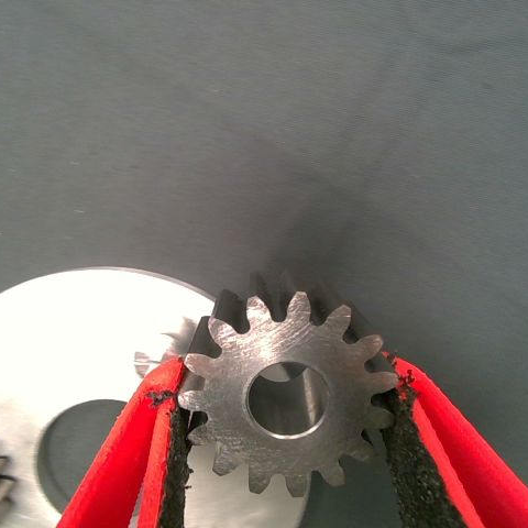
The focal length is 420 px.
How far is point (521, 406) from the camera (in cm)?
14.8
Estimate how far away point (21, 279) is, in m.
0.138
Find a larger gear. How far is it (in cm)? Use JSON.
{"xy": [288, 418], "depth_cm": 8.3}
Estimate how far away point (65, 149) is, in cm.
13.3
